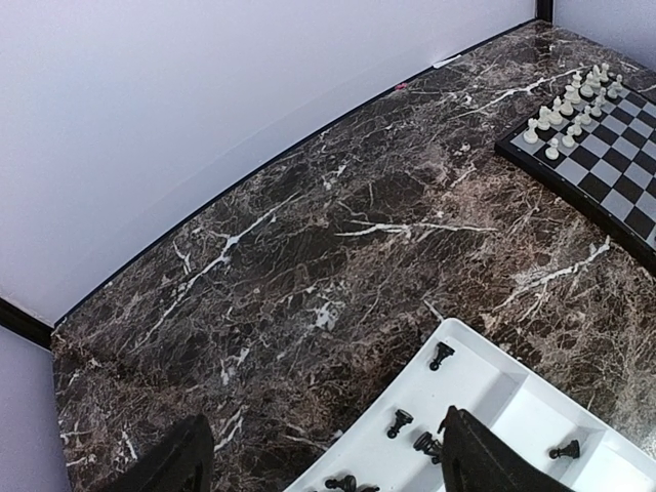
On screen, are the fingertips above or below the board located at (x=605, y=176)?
Below.

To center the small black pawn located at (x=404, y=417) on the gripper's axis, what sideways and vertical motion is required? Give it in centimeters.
6.3 cm right, then 13.4 cm down.

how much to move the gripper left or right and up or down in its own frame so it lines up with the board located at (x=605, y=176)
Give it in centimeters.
31.0 cm right, then 3.9 cm up.

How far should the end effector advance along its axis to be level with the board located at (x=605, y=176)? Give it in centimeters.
23.8 cm.

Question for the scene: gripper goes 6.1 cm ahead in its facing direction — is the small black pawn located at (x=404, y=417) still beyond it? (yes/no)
Yes.

